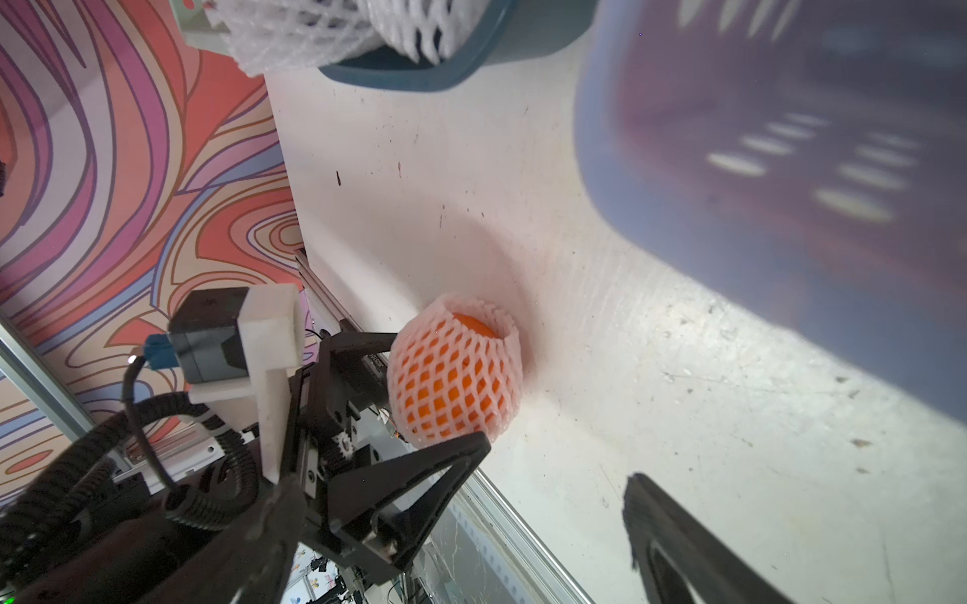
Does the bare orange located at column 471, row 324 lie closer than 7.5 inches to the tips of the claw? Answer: yes
